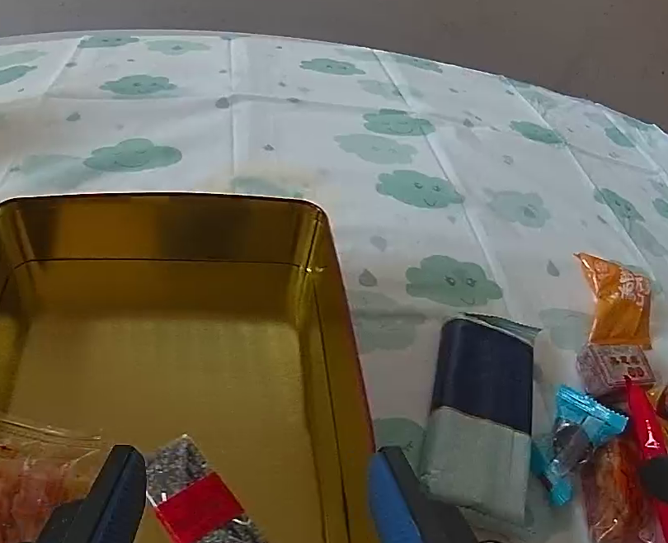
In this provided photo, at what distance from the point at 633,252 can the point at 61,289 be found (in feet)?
1.472

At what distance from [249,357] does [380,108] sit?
30.3cm

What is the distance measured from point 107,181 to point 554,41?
1332 millimetres

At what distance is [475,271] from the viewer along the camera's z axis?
331 mm

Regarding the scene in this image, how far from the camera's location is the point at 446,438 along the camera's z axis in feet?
0.728

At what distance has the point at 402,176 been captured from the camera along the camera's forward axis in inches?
15.25

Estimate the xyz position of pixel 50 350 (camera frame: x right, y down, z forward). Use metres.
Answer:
(-0.142, 0.038, 0.225)

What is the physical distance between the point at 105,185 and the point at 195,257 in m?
0.105

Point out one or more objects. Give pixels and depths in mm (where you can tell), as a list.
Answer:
- gold-lined toffee tin (349,342): 204 mm
- red band (207,517)

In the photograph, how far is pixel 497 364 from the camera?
0.849ft

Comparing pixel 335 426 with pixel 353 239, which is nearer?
pixel 335 426

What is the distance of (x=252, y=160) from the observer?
1.193 feet

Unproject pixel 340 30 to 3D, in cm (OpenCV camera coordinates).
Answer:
(3.2, -59.6, 115.9)

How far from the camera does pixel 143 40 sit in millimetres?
498

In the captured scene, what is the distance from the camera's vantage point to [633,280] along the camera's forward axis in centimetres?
31.0

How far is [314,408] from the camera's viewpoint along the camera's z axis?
0.780 feet

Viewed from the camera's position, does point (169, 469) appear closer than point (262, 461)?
Yes

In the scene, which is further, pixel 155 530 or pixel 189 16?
pixel 189 16
